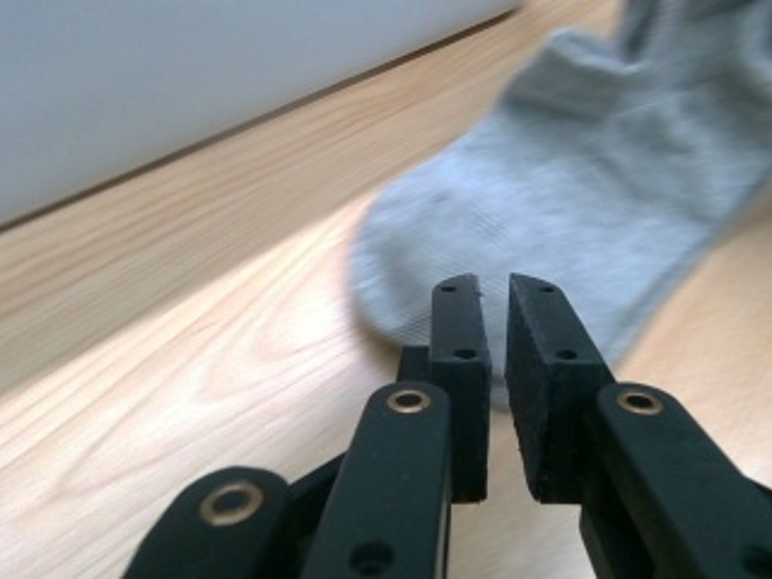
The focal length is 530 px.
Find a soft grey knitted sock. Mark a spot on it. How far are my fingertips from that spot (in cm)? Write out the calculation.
Where the fingertips would meet: pixel (486, 324), depth ≈ 11.4 cm
Soft grey knitted sock: pixel (642, 129), depth ≈ 16.1 cm
Ahead = object depth - fingertip depth = 16.1 - 11.4 = 4.7 cm
Right of the fingertips ≈ 5.3 cm
Down from the fingertips ≈ -5.7 cm
Total distance = sqrt(ahead^2 + right^2 + down^2) = sqrt(4.7^2 + 5.3^2 + (-5.7)^2) = 9.1 cm
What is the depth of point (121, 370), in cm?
11.7
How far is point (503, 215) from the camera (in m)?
0.142
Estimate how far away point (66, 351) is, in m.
0.117
